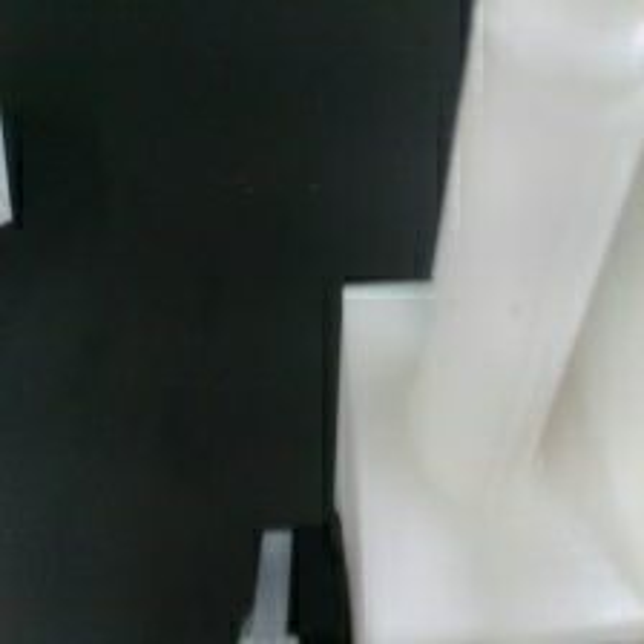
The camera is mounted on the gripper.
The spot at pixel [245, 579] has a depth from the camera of 13.5 centimeters.
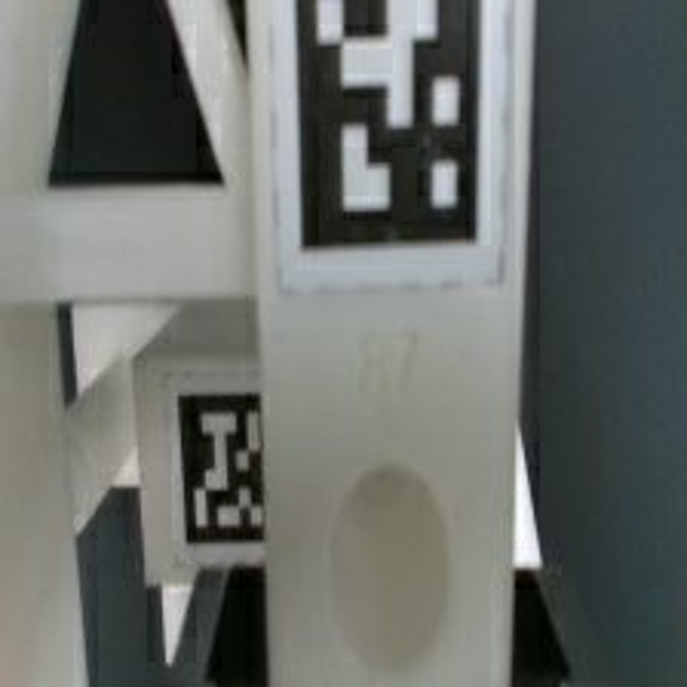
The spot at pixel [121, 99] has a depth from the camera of 19.5 centimeters.
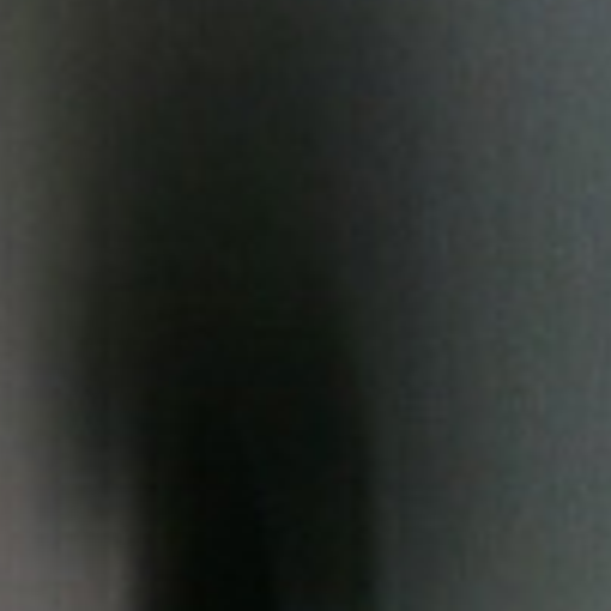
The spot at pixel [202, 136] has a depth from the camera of 9.1 centimeters.
